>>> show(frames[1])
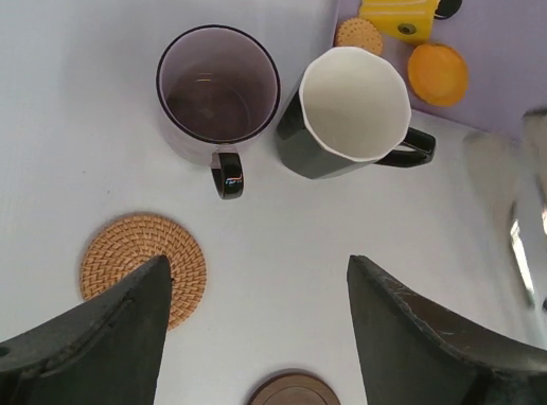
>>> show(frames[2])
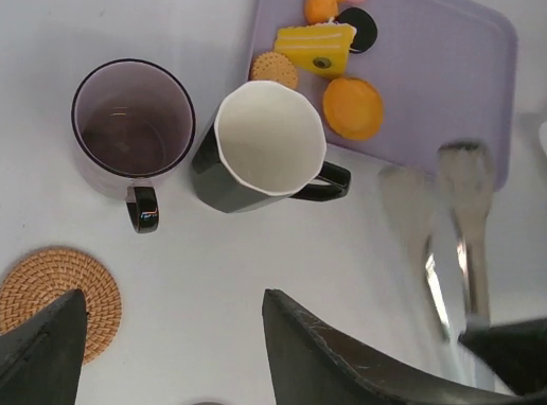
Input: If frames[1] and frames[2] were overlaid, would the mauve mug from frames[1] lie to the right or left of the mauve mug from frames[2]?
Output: right
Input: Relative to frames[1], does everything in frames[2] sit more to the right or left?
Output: left
